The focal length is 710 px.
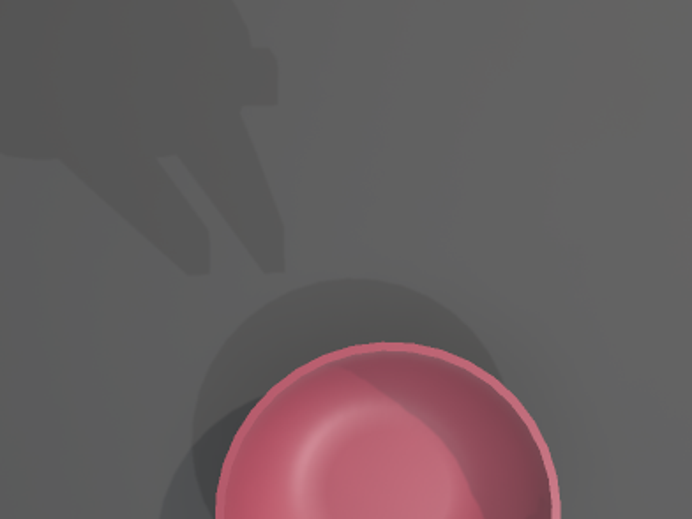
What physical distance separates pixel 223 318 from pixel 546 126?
14.5 cm

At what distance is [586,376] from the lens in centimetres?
26.9

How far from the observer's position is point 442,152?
27.3cm

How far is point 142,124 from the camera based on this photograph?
0.913 ft

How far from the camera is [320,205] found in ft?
0.90

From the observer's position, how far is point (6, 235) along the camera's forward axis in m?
0.28

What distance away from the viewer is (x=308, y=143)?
27.5cm

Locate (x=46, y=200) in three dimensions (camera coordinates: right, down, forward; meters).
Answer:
(-0.113, -0.022, 0.280)

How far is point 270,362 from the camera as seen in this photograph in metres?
0.28

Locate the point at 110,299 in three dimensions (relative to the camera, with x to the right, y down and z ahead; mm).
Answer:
(-89, 15, 278)

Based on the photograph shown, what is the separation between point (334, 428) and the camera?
27.0 cm

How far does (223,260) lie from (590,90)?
156 millimetres

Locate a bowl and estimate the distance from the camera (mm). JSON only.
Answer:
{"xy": [389, 473], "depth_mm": 269}

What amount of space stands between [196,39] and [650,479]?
24.4cm
